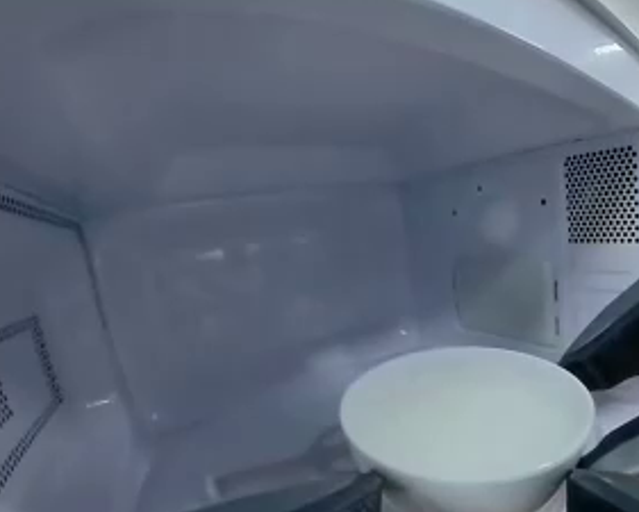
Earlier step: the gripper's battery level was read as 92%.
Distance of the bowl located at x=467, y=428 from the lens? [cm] 9.1
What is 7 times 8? 56
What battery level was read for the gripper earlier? 92%
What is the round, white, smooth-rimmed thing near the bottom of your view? It's a bowl.
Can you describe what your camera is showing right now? A plain white bowl is held by dark gripper fingers inside what looks like a microwave with pale, shiny walls and patches of small vent holes.
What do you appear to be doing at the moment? I seem to be putting a bowl into a microwave or taking it out.
